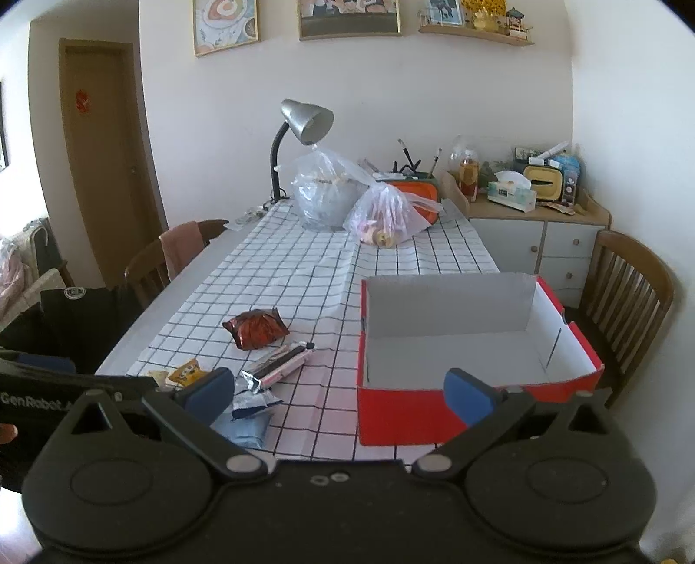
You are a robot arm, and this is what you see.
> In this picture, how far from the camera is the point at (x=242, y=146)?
117.4 centimetres.
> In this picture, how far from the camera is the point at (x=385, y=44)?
92.8 centimetres.
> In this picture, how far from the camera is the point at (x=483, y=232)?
94.7 centimetres.
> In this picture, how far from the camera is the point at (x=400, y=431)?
32.1 centimetres.
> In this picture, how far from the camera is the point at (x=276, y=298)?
63.8 centimetres.
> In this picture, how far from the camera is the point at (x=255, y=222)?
106.4 centimetres.
